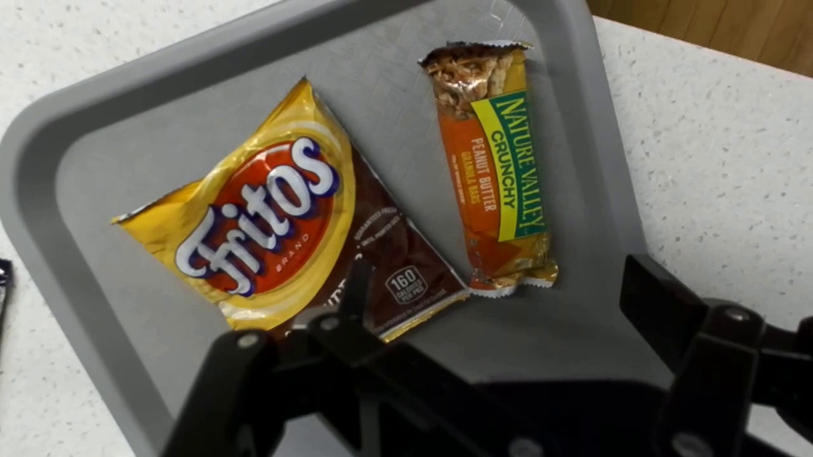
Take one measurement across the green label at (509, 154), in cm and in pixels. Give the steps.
Actual span ≈ 6.6 cm
Edges: (498, 96), (526, 236)
Apparent span = sqrt((526 - 498)^2 + (236 - 96)^2) = 143 px
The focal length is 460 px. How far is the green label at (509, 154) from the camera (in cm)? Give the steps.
Depth = focal length * actual span / apparent span = 460 * 6.6 / 143 = 21.2 cm
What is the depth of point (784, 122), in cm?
23.1
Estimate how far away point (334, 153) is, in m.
0.211
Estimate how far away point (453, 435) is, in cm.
7.4
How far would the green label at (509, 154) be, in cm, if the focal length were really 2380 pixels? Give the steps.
Depth = focal length * actual span / apparent span = 2380 * 6.6 / 143 = 109.8 cm
